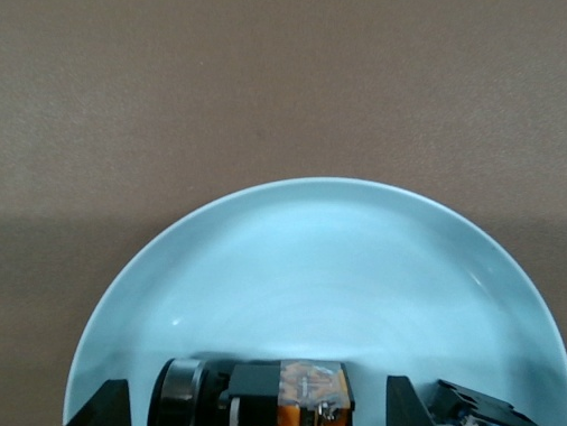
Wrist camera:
camera-to-switch @ <262, 422> distance: 0.13 m.
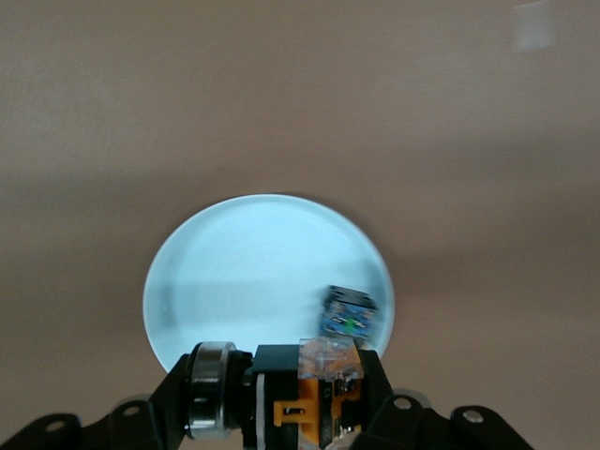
camera-to-blue plate @ <244, 262> distance: 0.27 m.
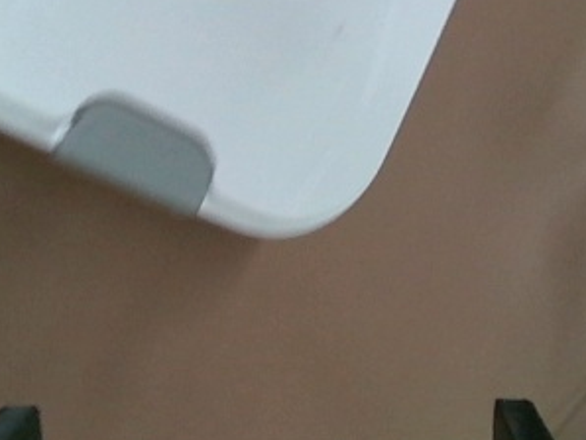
camera-to-point at <482, 79> distance: 0.60 m.
